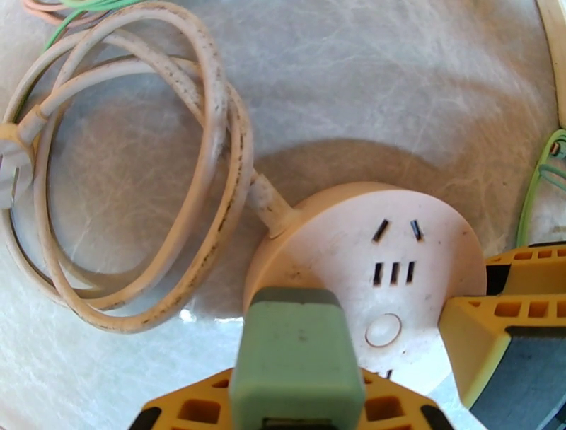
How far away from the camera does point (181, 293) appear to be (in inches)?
3.60

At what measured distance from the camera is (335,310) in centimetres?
7.2

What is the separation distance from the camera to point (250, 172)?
0.296 feet

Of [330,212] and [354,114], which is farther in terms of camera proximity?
[354,114]

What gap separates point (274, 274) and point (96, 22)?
0.135m

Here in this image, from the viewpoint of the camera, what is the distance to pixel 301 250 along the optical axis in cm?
8.8

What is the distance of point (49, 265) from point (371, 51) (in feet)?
0.553

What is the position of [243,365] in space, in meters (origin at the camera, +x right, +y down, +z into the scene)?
(-0.008, 0.026, 0.052)

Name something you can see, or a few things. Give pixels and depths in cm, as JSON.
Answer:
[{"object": "round white socket", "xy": [396, 262], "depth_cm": 9.3}, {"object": "green plug", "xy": [297, 353], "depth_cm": 5.5}]

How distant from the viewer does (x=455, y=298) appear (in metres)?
0.096

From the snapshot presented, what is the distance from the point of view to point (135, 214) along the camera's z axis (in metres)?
0.109

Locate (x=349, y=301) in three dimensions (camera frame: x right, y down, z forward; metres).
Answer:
(0.020, 0.024, 0.093)

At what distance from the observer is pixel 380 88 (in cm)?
10.8

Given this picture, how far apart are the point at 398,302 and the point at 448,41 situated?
123 mm

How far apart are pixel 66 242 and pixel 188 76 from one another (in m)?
0.091

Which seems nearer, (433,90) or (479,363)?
(479,363)

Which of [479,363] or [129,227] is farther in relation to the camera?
[129,227]

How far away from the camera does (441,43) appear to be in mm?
105
